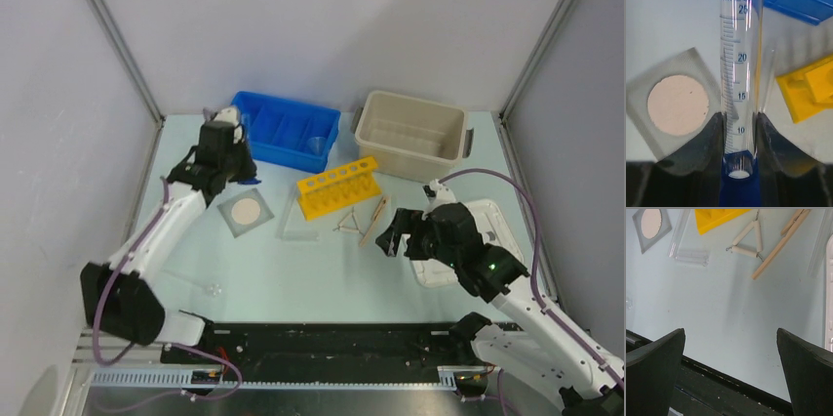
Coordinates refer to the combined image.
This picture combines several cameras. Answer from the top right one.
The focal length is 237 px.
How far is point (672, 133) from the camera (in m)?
0.332
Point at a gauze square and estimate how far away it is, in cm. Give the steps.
Location: (677, 103)
Edge pixels: (636, 126), (712, 77)
Span in pixels = sqrt((712 - 636)**2 + (126 - 77)**2) = 90 px
True span ~ 12.5 cm
Distance from the camera = focal length * true span / span in pixels = 237 * 12.5 / 90 = 32.9 cm
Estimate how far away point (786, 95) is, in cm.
36.2
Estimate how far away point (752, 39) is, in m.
0.113
